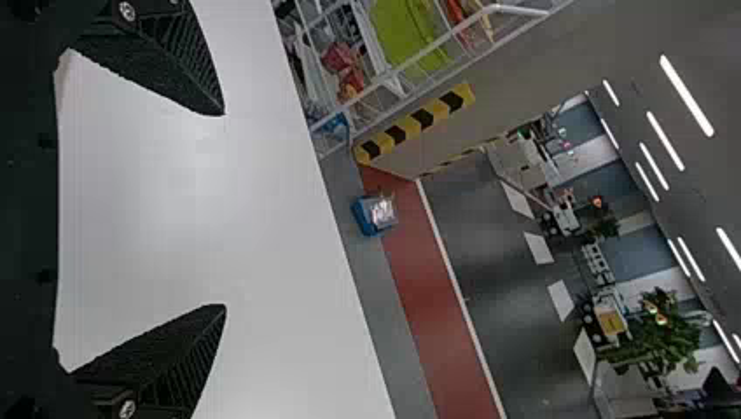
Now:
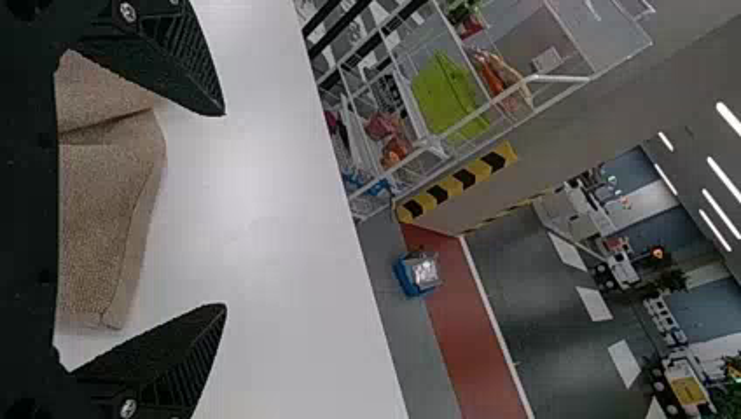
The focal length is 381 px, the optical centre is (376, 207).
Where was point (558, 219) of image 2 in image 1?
[511, 169]
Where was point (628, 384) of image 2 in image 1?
[562, 318]
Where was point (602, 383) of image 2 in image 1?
[540, 317]
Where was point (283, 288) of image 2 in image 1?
[229, 171]
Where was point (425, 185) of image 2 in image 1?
[383, 123]
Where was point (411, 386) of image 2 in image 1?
[367, 318]
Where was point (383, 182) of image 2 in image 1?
[340, 117]
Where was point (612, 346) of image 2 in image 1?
[551, 285]
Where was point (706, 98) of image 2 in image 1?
[653, 48]
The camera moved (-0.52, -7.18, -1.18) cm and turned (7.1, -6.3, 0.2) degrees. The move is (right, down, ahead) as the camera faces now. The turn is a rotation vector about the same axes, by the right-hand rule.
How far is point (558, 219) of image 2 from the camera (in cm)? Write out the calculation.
In image 1: (511, 169)
Lens distortion: small
With the camera's turn undone = (511, 169) rotated by (-7.1, 6.3, -0.2) degrees = (559, 215)
Shift in y = 215 - 219 = -4 px, too small to triangulate
Estimated depth ≈ 648.1 cm
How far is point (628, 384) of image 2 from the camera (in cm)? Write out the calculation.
In image 1: (562, 318)
Lens distortion: small
With the camera's turn undone = (562, 318) rotated by (-7.1, 6.3, -0.2) degrees = (628, 380)
Shift in y = 380 - 384 = -4 px, too small to triangulate
Estimated depth ≈ 517.2 cm
